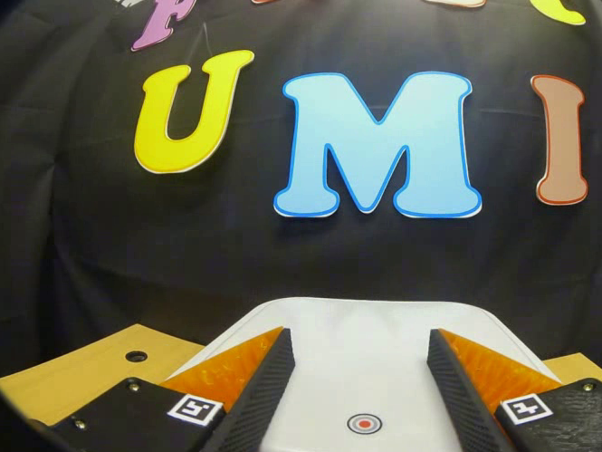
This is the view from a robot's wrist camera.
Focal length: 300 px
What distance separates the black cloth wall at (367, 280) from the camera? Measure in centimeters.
46.8cm.
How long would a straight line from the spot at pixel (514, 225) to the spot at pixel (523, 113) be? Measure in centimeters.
23.5cm.
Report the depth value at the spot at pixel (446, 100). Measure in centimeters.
39.1cm.
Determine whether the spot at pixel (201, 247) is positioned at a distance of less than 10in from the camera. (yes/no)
No.
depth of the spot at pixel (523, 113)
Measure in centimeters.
36.1cm.
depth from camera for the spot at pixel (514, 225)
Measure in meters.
0.399m.
